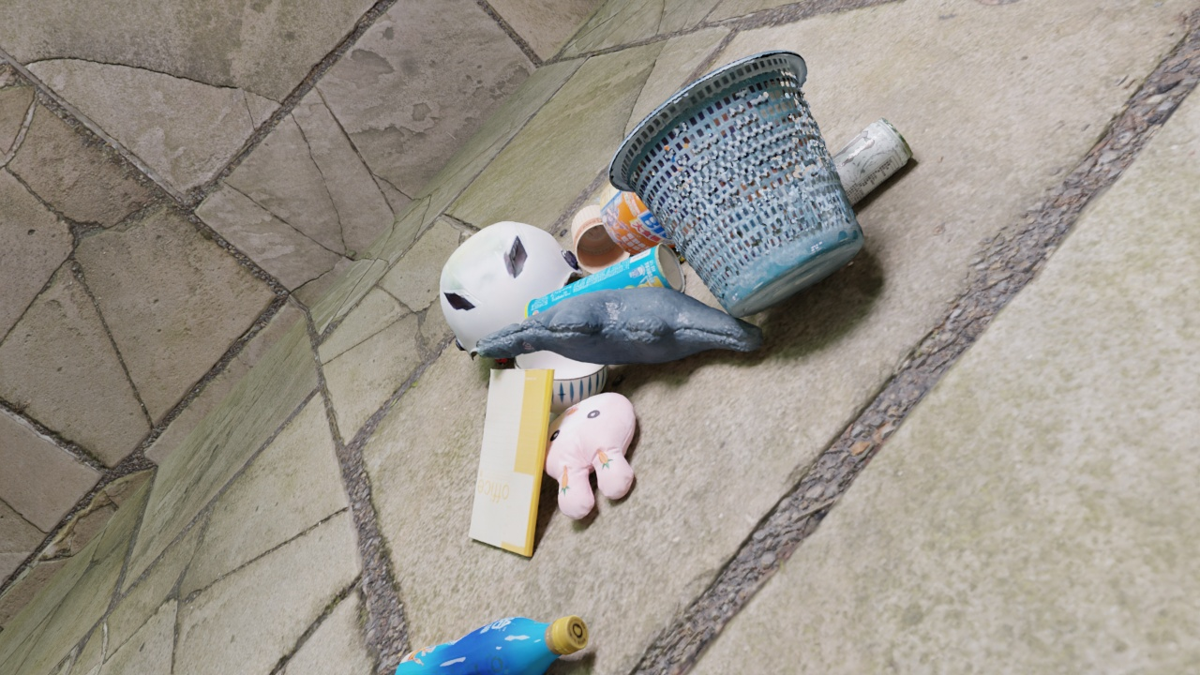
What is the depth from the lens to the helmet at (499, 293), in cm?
131.9
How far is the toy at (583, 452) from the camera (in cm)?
94.0
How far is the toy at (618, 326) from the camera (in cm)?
98.9
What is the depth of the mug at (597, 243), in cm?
131.5
